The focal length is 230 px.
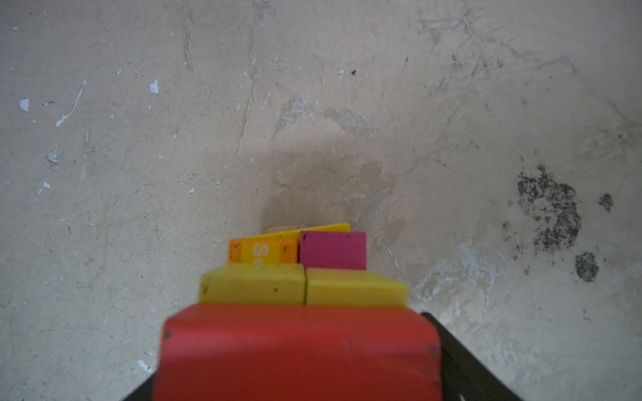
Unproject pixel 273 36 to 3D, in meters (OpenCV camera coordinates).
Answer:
(-0.032, -0.103, 0.153)

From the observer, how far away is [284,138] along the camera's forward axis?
145 millimetres

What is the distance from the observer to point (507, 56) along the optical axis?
0.170 meters

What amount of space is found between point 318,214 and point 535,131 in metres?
0.170

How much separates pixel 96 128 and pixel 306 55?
13.6 centimetres

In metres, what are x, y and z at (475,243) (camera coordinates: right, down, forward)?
(0.103, 0.028, 0.149)

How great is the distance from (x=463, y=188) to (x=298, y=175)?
11.2 centimetres

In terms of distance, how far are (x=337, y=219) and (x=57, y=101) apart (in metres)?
0.180

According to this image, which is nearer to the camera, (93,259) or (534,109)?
(93,259)

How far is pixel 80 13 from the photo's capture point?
0.142 m

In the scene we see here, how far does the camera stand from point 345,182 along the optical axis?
0.477ft

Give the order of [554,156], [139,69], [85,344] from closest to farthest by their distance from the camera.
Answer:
[85,344], [139,69], [554,156]

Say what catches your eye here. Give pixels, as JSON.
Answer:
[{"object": "blurred red block", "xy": [298, 347]}]

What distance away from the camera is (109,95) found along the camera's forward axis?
0.451 ft

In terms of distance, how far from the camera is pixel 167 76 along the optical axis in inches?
5.61

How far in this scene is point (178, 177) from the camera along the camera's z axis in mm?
136

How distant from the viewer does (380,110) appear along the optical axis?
0.506 feet
